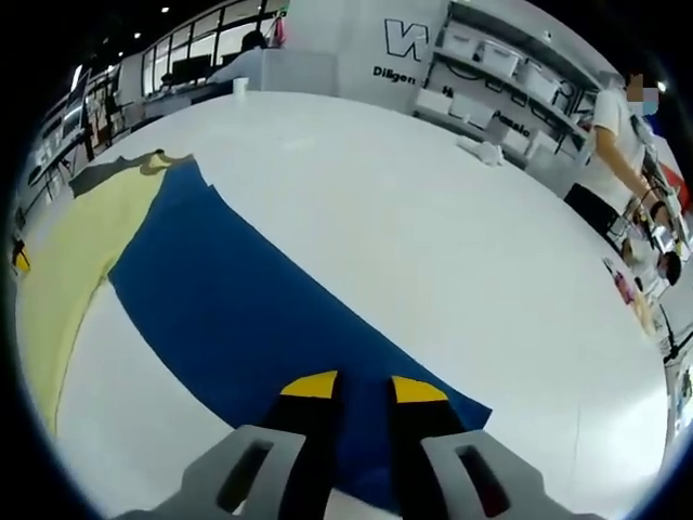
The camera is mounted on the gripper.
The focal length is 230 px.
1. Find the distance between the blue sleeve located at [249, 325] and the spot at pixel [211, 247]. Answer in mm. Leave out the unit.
81
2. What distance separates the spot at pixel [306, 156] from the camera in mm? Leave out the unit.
292
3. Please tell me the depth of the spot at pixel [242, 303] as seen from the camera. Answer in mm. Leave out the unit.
132
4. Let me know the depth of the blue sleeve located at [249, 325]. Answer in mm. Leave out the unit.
125
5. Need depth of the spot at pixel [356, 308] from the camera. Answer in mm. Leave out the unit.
156
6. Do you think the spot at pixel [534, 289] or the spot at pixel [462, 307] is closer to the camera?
spot at pixel [462, 307]
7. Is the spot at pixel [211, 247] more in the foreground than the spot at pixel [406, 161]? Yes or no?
yes
